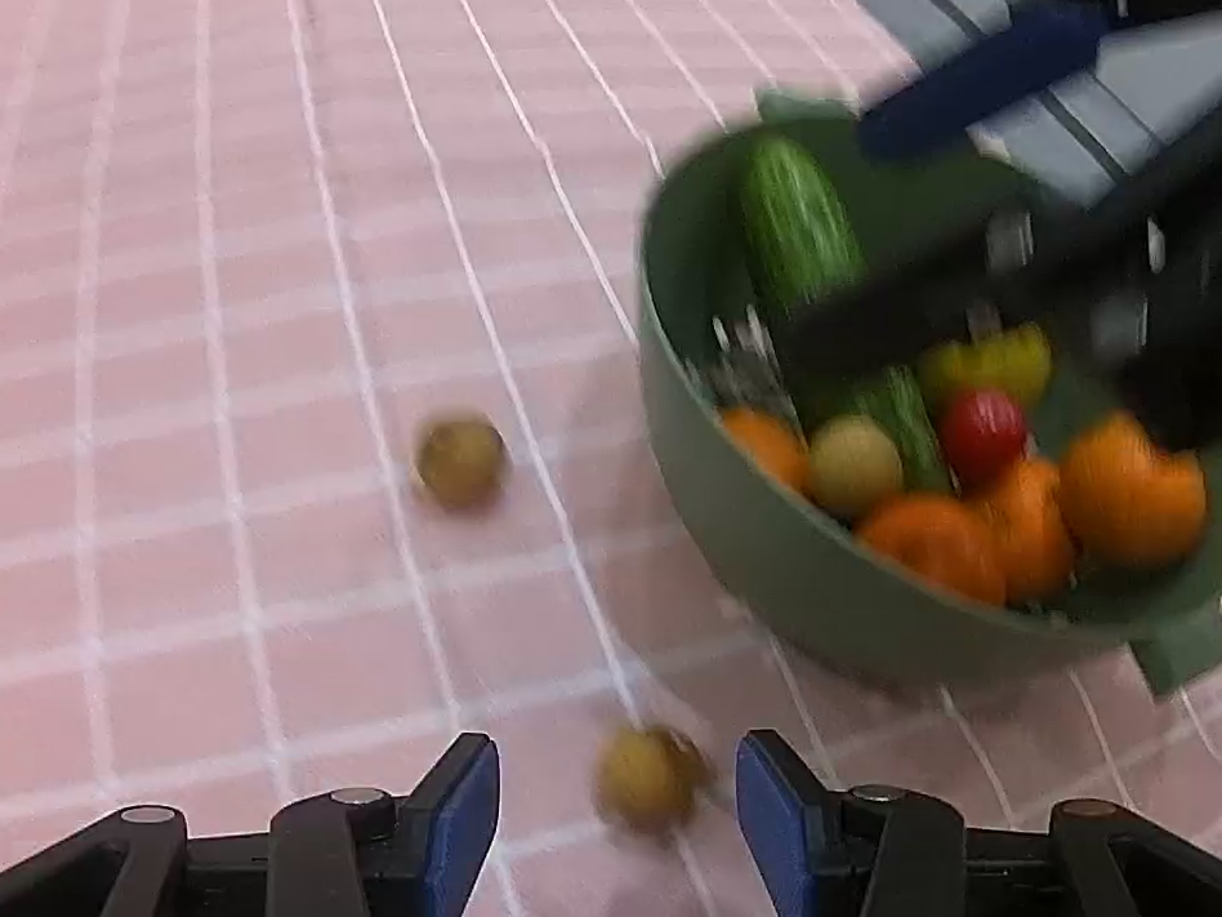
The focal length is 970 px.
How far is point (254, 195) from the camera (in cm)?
33.5
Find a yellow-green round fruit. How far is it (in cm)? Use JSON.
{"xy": [857, 471], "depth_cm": 23.8}
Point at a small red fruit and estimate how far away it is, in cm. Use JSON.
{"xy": [980, 424], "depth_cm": 26.1}
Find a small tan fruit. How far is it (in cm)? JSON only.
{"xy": [464, 459], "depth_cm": 26.1}
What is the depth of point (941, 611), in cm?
19.0
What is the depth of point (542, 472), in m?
0.29
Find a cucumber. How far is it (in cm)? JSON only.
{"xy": [801, 237], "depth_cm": 26.7}
